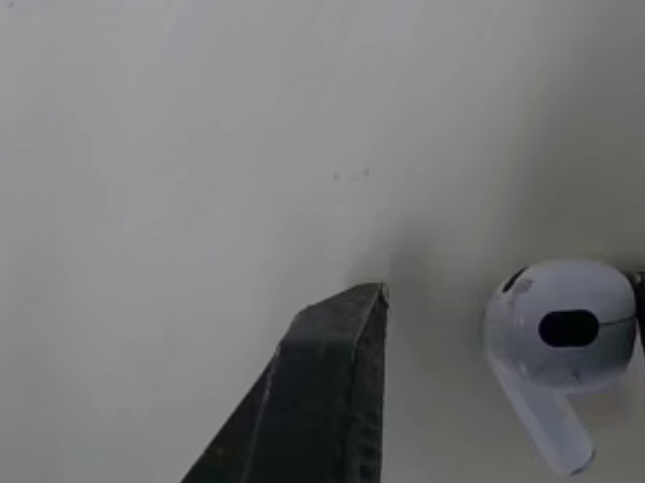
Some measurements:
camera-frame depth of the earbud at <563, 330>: 105 millimeters
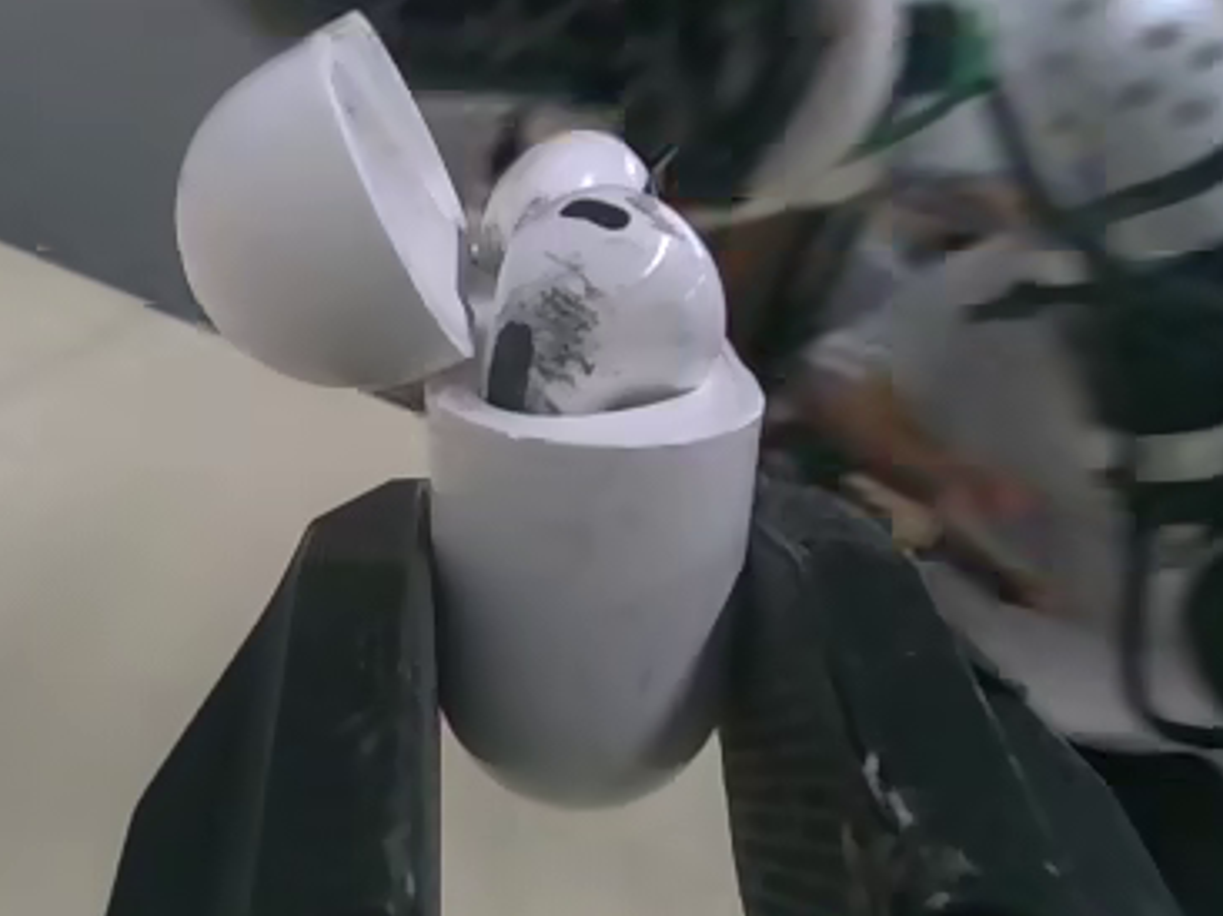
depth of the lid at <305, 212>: 75 millimeters
